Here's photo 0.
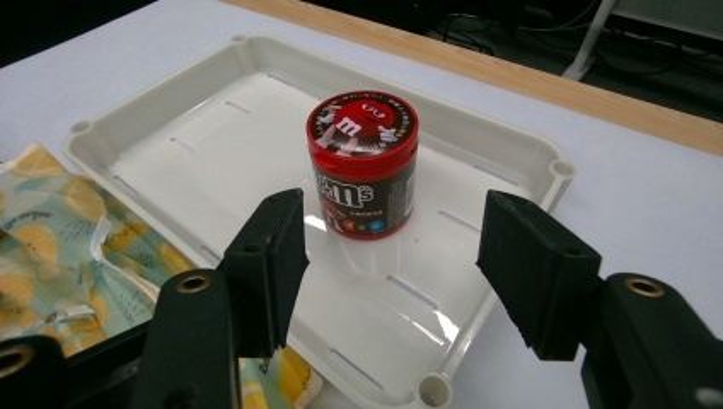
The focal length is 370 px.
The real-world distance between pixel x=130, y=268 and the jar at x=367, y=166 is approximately 14.0 cm.
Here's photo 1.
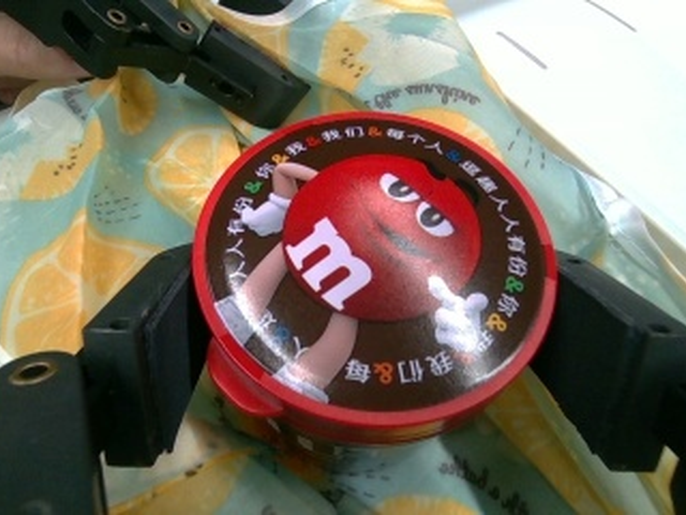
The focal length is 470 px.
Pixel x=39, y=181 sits 12.8 cm from the camera.
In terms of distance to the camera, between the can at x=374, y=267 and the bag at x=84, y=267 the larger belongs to the bag.
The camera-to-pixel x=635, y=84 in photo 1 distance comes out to 22.2 cm.
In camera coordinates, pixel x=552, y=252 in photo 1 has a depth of 7.4 cm.
